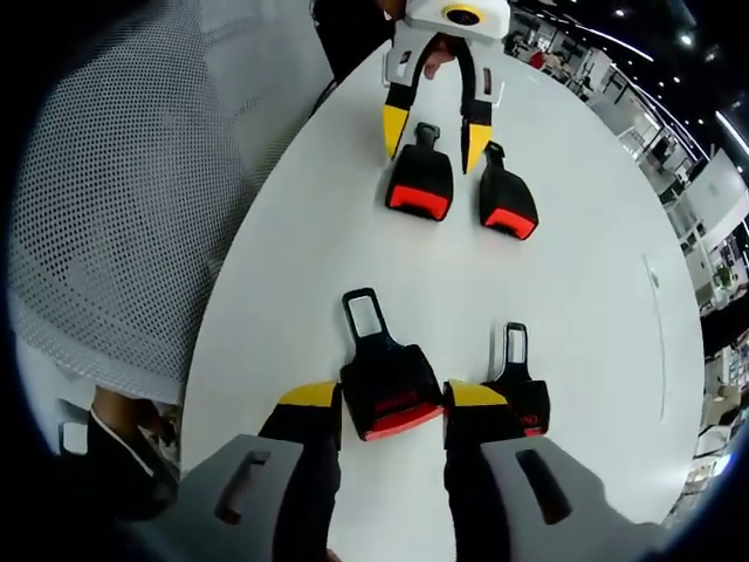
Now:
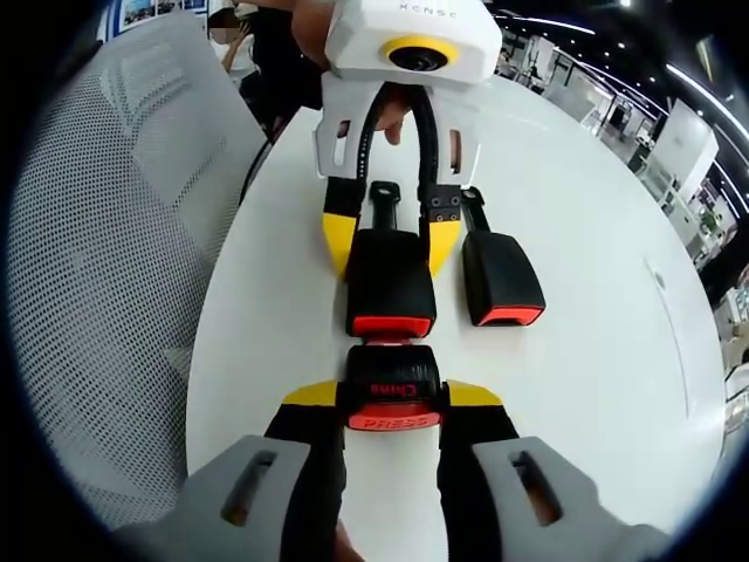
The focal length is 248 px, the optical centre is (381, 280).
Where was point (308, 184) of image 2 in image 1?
[367, 113]
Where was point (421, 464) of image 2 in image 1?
[426, 312]
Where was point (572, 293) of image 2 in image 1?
[568, 242]
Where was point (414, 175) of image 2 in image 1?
[452, 125]
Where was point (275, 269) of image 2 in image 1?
[335, 159]
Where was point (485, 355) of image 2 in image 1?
[487, 249]
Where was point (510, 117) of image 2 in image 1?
[547, 108]
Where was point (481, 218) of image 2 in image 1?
[499, 163]
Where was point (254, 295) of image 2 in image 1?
[316, 171]
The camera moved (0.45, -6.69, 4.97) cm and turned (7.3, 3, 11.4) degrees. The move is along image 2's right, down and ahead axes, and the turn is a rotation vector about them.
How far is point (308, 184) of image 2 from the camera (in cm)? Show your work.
Same point in image 1: (367, 113)
Lens distortion: too large to triangulate
Depth by eye ≈ 22.7 cm
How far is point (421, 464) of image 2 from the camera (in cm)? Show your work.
Same point in image 1: (426, 312)
Lens distortion: too large to triangulate
Depth by eye ≈ 11.0 cm
